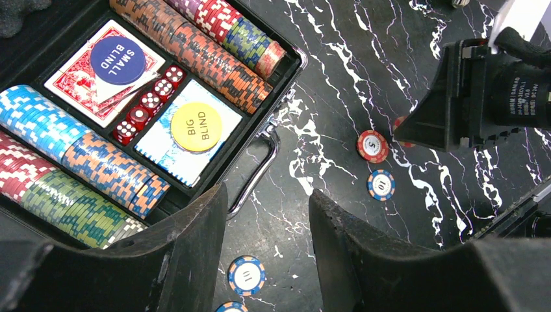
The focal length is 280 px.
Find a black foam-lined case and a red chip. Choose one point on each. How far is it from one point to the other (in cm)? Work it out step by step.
Black foam-lined case: at (58, 29), depth ~ 24.9 cm
Red chip: at (371, 146), depth ~ 36.1 cm
Gap in the image plane ~ 33.7 cm
Depth gap = 36.1 - 24.9 = 11.2 cm
Distance = sqrt(gap in the image plane**2 + depth gap**2) = sqrt(33.7**2 + 11.2**2) = 35.5 cm
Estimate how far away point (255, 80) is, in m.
0.287
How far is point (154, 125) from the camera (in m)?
0.272
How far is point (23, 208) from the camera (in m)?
0.234
